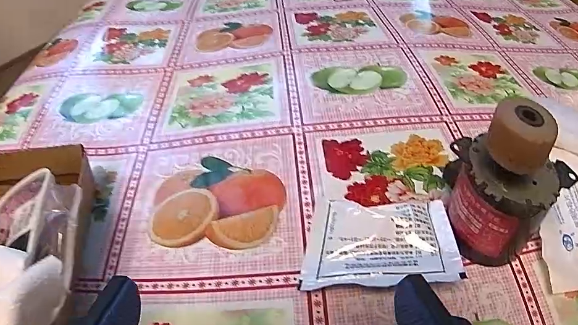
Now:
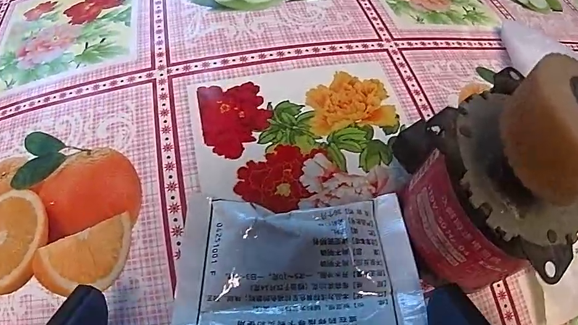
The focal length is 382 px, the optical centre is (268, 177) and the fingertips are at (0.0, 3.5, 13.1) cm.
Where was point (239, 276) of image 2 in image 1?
[347, 240]
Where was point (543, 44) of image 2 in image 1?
[564, 111]
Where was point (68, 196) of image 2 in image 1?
[234, 194]
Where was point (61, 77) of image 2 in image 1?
[226, 125]
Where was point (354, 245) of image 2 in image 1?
[415, 222]
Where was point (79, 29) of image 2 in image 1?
[236, 97]
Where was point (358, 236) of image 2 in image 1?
[418, 218]
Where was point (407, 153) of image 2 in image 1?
[452, 177]
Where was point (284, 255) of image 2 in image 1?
[374, 227]
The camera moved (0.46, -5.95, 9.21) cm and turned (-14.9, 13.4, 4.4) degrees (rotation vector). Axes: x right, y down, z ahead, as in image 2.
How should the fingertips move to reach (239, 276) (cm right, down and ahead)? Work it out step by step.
In image 1: (347, 240)
Lens distortion: small
Corrected for the turn = (347, 240) rotated by (14.9, -13.4, -4.4) degrees = (257, 137)
Disparity in y = 137 - 276 = -139 px
Pixels from centre = 137 - 177 = -40 px
Depth = (focal length * move down - pixels from centre * move ahead) / disparity = (382 * (-5.95) - (-40) * 9.21) / (-139) = (-2272.9 - (-368.4)) / (-139) = -1904.5 / (-139) = 13.7 cm
Right of the camera = (x - centre x) * depth / focal length = (239 - 268) * 13.7 / 382 = -1.0 cm
Down from the camera = (y - centre y) * depth / focal length = (276 - 177) * 13.7 / 382 = 3.6 cm
Offset = (right, down, depth) - fingertips = (-1.0, 3.6, 13.7) - (0.0, 3.5, 13.1) = (-1.0, 0.1, 0.6) cm
Would closing now pinch that exact spot? maybe
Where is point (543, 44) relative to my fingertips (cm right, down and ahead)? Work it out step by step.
In image 1: (564, 111)
Lens distortion: too large to triangulate
Depth: about 19.0 cm
Right of the camera: about 17.9 cm
Down from the camera: about -8.7 cm
Offset = (right, down, depth) - fingertips = (17.9, -8.7, 19.0) - (0.0, 3.5, 13.1) = (17.9, -12.2, 5.9) cm
Would closing now pinch that exact spot? no
